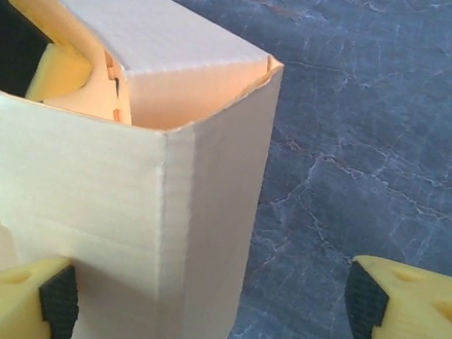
Measured at the fingertips, my distance to the cardboard at x=128, y=178 is 32 mm.
